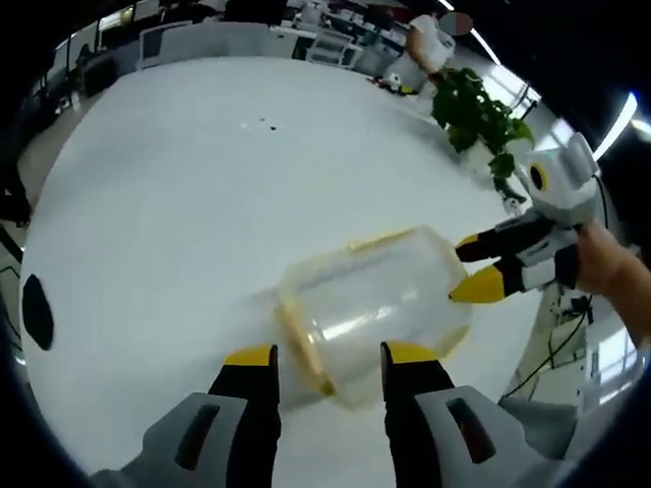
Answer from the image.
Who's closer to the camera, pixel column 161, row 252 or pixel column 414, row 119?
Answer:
pixel column 161, row 252
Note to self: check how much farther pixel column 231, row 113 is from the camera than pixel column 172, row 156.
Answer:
0.086 metres
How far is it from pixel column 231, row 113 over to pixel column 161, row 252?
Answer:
0.287 metres
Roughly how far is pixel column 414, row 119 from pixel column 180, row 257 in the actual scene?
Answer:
0.781 metres
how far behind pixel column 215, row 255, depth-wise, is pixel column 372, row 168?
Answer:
0.163 metres
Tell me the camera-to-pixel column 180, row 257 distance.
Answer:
0.175 metres
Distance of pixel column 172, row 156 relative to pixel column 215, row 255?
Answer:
0.180 metres
